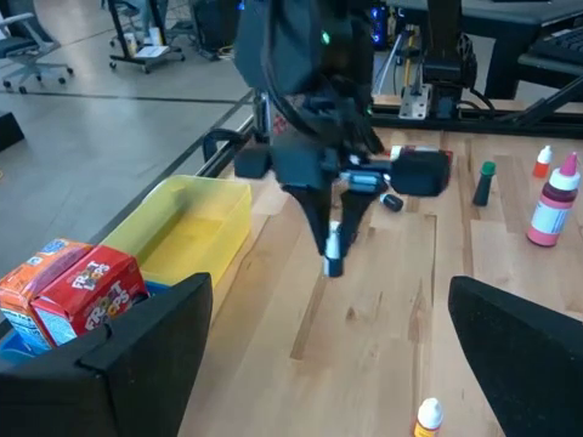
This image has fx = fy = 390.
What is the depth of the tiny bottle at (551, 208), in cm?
39.4
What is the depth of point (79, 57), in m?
3.583
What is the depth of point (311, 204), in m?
0.307
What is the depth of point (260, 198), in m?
0.526
